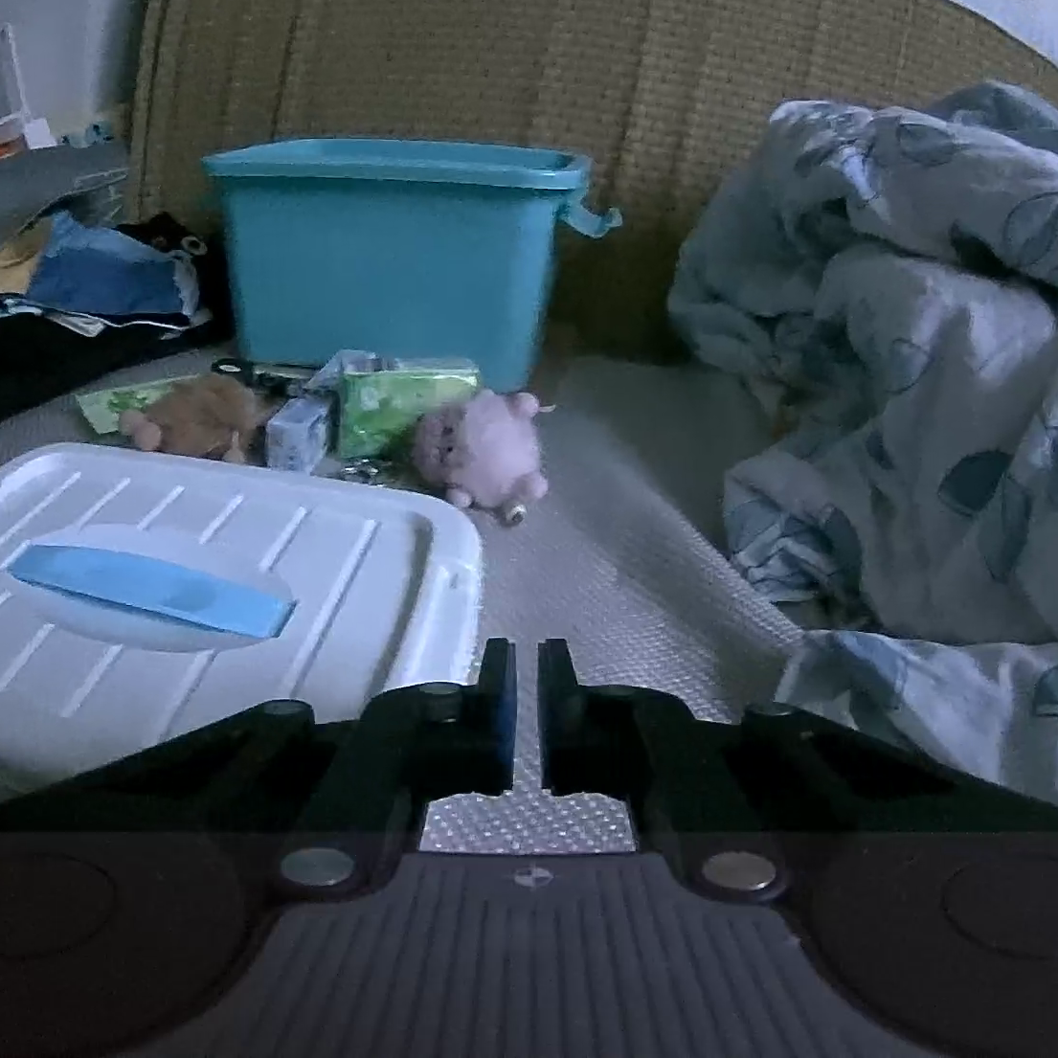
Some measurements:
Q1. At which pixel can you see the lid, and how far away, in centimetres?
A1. (159, 589), 24.7cm

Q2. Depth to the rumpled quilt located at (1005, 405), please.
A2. 24.2cm

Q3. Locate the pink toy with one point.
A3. (486, 449)

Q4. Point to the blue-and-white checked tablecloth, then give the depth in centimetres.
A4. no blue-and-white checked tablecloth in view

